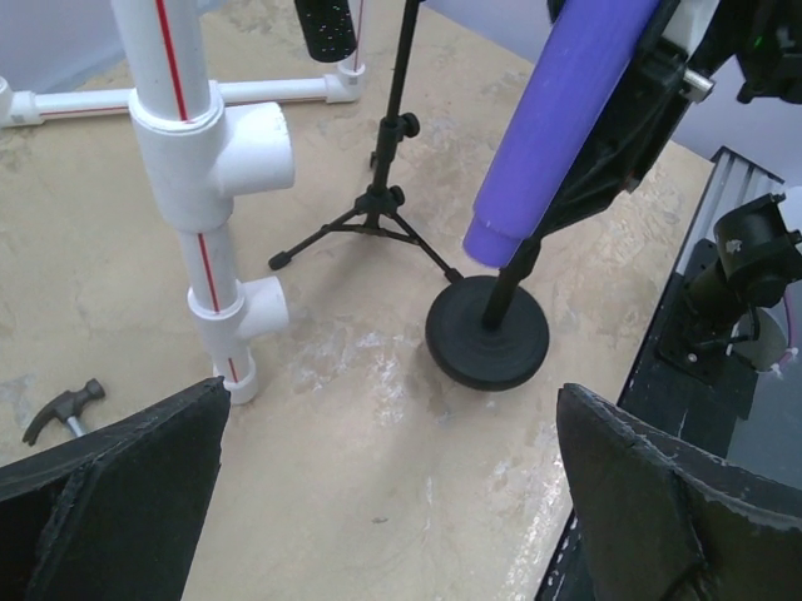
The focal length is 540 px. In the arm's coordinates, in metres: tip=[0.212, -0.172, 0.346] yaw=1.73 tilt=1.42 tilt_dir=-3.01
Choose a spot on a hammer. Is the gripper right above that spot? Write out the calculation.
Hammer: pixel (64, 407)
Going straight down, the gripper lands at: (343, 561)
Offset right in the picture ≈ -0.232 m
Offset up in the picture ≈ 0.105 m
Picture right, in the arm's axes = (cos(yaw), sin(yaw)) = (cos(1.73), sin(1.73)) = (-0.159, 0.987)
Picture up, in the arm's axes = (-sin(yaw), cos(yaw)) = (-0.987, -0.159)
Move = offset right · picture right + offset up · picture up = -0.232 · (-0.159, 0.987) + 0.105 · (-0.987, -0.159) = (-0.067, -0.246) m
Target = tip + move = (0.212, -0.172) + (-0.067, -0.246) = (0.145, -0.418) m
Length of the move = √((-0.067)² + (-0.246)²) = 0.255 m
Lined up (within 0.02 m)? 0.255 ≥ 0.02, so no
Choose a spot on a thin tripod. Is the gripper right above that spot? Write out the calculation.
Thin tripod: pixel (379, 203)
Going straight down, the gripper lands at: (343, 561)
Offset right in the picture ≈ 0.009 m
Offset up in the picture ≈ 0.314 m
Picture right, in the arm's axes = (cos(yaw), sin(yaw)) = (cos(1.73), sin(1.73)) = (-0.159, 0.987)
Picture up, in the arm's axes = (-sin(yaw), cos(yaw)) = (-0.987, -0.159)
Move = offset right · picture right + offset up · picture up = 0.009 · (-0.159, 0.987) + 0.314 · (-0.987, -0.159) = (-0.311, -0.041) m
Target = tip + move = (0.212, -0.172) + (-0.311, -0.041) = (-0.099, -0.213) m
Length of the move = √((-0.311)² + (-0.041)²) = 0.314 m
Lined up (within 0.02 m)? 0.314 ≥ 0.02, so no
